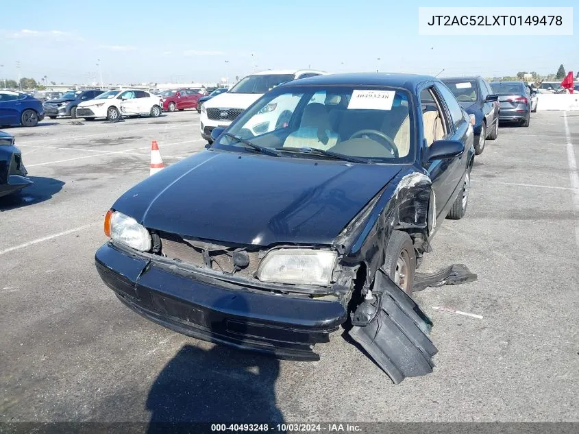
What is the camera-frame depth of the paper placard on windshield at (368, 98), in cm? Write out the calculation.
Opposite edges: (349, 99), (393, 100)
True size parallel to the image plane ≈ 34.7 cm
Size in the image = √((393 - 349)² + (100 - 99)²) = 44 px
Focal length ≈ 490 px
Depth = focal length · true size / size in the image = 490 · 34.7 / 44 = 386.4 cm
